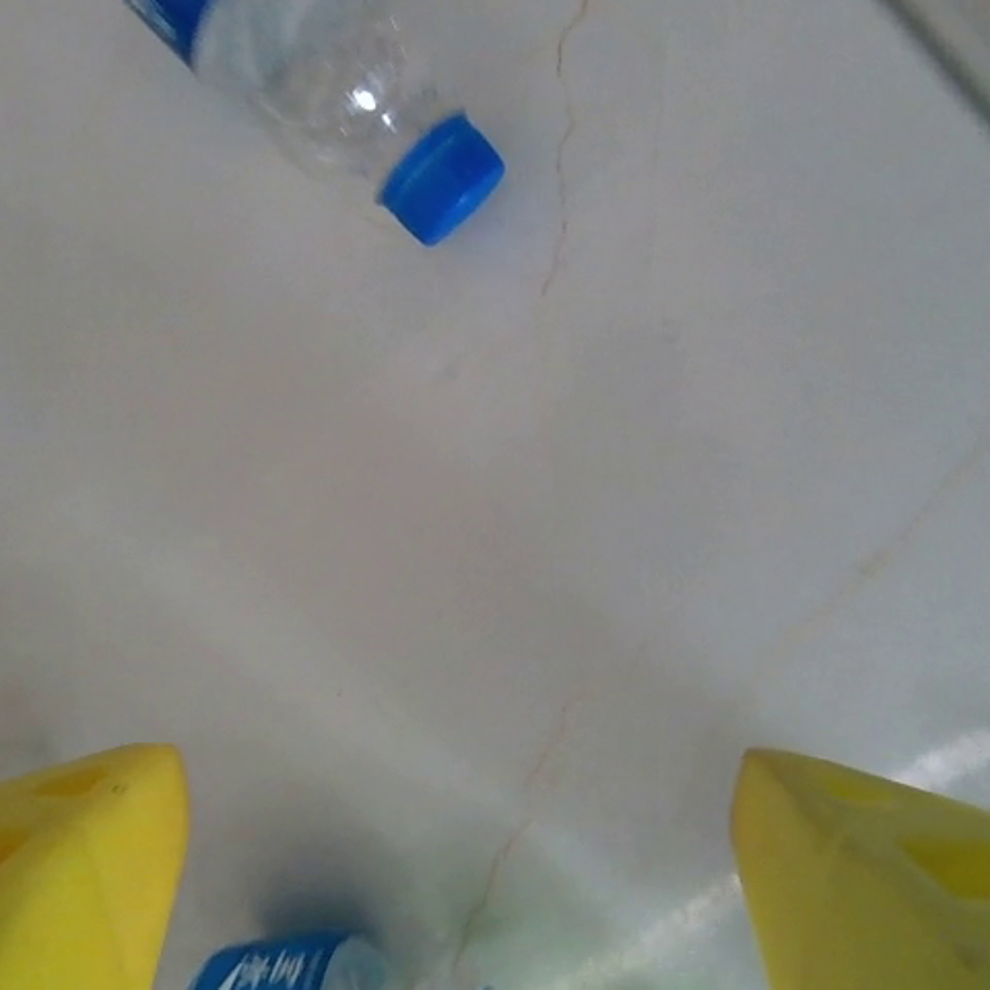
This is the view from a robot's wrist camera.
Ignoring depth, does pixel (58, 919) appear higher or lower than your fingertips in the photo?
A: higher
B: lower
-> B
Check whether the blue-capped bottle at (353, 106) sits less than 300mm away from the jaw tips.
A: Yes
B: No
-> A
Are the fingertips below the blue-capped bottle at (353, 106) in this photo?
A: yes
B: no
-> A
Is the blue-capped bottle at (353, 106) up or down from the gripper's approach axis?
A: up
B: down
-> A
